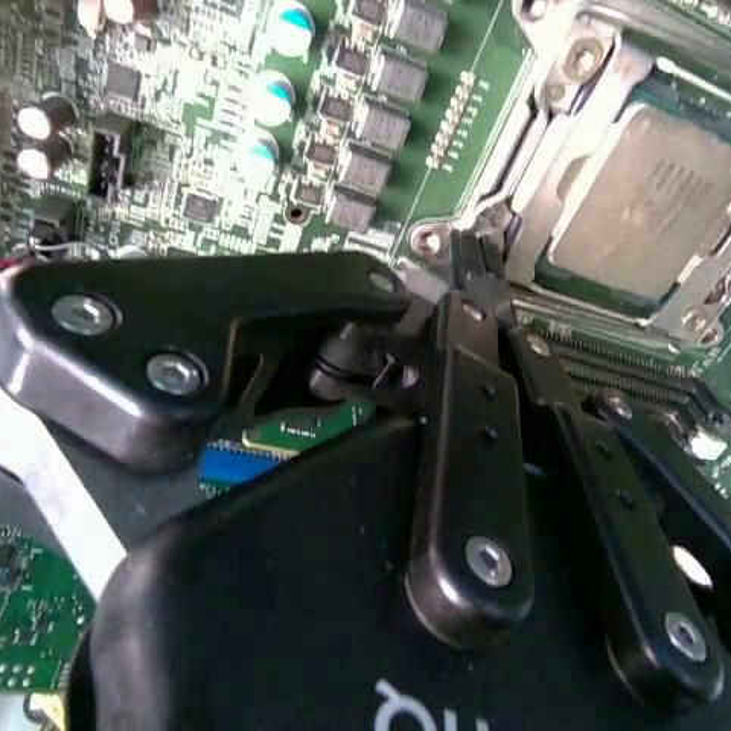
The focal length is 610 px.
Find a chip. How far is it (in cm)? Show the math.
Pixel: (399, 76)
Endpoints: (372, 66), (423, 85)
Apparent size = sqrt((423 - 372)^2 + (85 - 66)^2) = 54 px
True size ≈ 1.1 cm
Distance = focal length * true size / apparent size = 610 * 1.1 / 54 = 12.4 cm
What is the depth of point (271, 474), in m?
0.073
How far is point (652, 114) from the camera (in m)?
0.137
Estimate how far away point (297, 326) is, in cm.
10.2
